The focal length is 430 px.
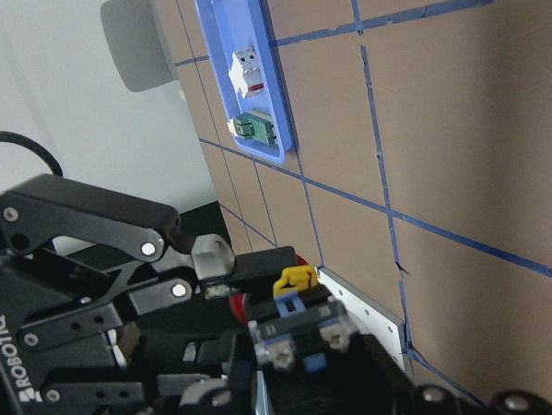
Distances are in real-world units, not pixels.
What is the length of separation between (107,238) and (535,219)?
0.359m

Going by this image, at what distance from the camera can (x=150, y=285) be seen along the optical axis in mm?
162

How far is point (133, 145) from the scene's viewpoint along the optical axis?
192.2cm

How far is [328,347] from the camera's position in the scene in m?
0.145

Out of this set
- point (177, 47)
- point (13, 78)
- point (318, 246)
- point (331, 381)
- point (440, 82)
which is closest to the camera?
point (331, 381)

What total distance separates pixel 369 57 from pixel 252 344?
0.420m

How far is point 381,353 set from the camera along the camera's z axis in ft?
0.459

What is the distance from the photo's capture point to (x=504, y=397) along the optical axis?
0.107 meters

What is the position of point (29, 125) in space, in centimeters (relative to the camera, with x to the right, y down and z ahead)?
(-101.4, -33.6, 175.6)

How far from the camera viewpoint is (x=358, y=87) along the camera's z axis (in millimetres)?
524

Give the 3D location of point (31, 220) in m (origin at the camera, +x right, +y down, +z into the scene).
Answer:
(-0.088, 0.005, 0.154)

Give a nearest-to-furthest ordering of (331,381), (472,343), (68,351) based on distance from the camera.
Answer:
(331,381)
(68,351)
(472,343)

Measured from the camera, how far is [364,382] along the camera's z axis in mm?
136

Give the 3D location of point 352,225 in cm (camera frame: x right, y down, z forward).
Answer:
(12.1, 2.9, 67.6)

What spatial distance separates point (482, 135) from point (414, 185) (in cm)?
12.5

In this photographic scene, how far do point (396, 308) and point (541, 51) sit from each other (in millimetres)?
435

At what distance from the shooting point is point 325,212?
0.747 metres

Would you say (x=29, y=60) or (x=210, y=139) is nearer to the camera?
(x=210, y=139)

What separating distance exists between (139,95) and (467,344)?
172.6cm

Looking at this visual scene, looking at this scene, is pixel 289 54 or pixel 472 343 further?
pixel 289 54

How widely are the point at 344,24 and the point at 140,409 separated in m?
0.493

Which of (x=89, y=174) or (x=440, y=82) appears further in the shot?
(x=89, y=174)

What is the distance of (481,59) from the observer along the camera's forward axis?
0.357 metres
